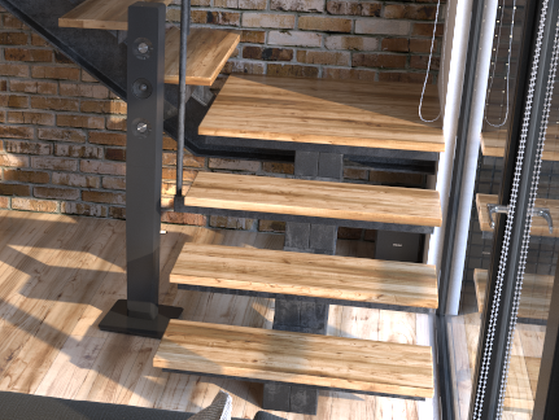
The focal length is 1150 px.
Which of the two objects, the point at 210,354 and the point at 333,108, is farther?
the point at 333,108

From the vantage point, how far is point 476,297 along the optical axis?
3.26 metres

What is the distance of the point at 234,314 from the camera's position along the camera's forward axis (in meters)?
4.46

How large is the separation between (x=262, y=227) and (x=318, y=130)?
44.4 inches

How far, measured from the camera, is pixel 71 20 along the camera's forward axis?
413cm

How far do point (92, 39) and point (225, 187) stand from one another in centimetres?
93

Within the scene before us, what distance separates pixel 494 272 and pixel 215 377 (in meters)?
1.44

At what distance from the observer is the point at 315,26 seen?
16.3 feet

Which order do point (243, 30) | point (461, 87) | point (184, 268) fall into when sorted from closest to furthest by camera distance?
point (184, 268) < point (461, 87) < point (243, 30)

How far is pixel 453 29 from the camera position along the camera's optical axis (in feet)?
14.1

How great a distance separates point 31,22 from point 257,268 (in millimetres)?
1460

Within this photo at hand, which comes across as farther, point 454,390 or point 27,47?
point 27,47

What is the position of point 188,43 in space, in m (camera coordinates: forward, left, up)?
(4.71, 0.37, 0.68)

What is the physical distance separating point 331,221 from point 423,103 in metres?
0.85

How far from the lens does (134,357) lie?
407 cm

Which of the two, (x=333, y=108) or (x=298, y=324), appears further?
(x=333, y=108)

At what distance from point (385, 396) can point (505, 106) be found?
1.13 m

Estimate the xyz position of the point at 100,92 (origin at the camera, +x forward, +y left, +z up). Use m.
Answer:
(5.16, 0.81, 0.53)

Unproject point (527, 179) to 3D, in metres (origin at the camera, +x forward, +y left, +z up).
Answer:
(2.61, -0.54, 0.07)

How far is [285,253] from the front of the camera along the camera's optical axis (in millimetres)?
4099

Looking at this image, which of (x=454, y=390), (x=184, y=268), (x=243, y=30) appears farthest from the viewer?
(x=243, y=30)

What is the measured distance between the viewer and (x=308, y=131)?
4235mm

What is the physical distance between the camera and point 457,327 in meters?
3.78
